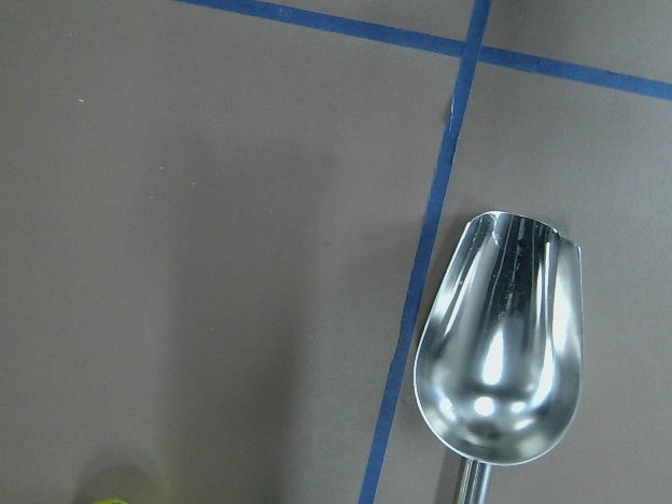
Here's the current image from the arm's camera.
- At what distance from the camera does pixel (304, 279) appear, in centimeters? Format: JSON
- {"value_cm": 33.1}
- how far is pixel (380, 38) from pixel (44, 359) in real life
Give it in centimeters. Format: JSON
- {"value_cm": 31.2}
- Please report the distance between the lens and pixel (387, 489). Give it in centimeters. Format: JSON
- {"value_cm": 34.2}
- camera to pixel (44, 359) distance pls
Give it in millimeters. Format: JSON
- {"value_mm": 345}
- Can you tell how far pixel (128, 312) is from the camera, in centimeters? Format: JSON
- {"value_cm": 33.9}
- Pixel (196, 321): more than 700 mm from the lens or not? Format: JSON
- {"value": false}
